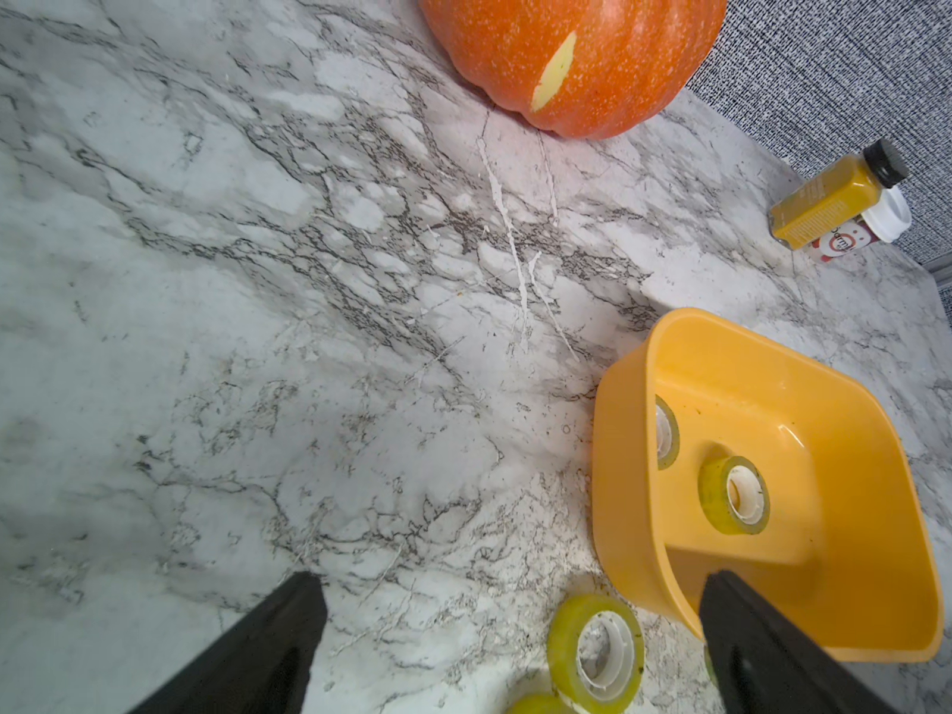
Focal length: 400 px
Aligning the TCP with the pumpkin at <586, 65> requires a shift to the right.
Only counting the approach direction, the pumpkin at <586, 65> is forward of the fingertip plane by 22 centimeters.
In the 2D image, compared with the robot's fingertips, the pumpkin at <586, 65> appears higher.
